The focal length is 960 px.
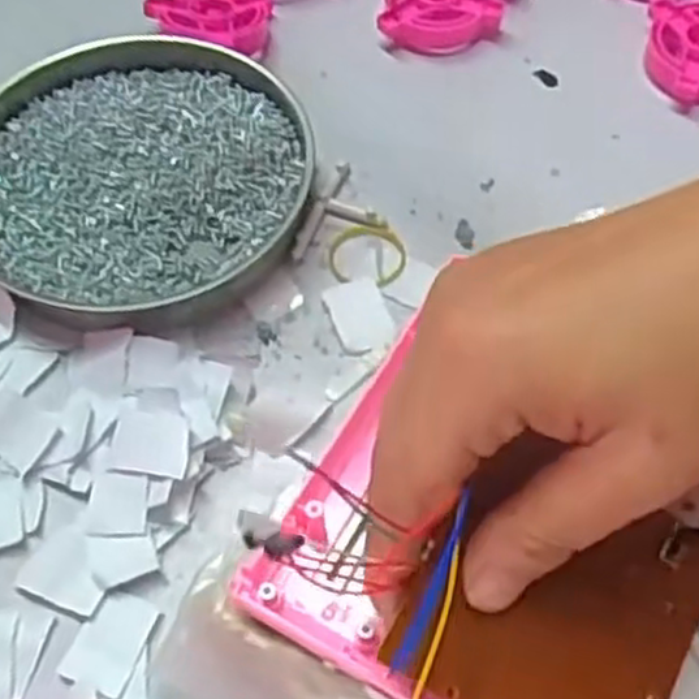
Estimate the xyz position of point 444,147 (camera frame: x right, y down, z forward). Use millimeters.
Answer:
(39, -83, 397)

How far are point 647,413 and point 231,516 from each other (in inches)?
6.33

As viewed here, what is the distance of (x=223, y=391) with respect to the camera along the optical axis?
0.32 m

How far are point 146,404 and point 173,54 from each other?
0.17 m

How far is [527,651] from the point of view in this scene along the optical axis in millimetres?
240

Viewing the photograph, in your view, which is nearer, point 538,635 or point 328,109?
point 538,635

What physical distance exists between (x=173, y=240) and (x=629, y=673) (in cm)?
22.6

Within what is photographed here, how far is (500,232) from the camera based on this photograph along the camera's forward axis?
1.239 feet

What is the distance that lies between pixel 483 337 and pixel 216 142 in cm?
21.2

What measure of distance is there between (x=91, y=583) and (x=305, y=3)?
288 millimetres

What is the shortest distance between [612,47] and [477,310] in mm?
270

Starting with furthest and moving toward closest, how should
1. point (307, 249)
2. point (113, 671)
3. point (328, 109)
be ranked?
1. point (328, 109)
2. point (307, 249)
3. point (113, 671)

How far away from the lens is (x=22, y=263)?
0.36 metres

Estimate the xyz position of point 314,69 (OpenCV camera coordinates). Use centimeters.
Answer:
(-1.6, -12.4, 42.5)

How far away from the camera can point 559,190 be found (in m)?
0.39

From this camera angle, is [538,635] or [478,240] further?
[478,240]

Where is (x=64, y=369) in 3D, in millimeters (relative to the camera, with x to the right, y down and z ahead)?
(-101, 7, 342)

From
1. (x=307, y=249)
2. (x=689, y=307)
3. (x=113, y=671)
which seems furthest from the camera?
(x=307, y=249)

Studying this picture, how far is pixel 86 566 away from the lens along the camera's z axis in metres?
0.30

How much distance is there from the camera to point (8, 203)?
1.229ft

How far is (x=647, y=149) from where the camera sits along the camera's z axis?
39.7 centimetres

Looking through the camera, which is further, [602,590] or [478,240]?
[478,240]

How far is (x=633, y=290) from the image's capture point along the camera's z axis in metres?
0.20
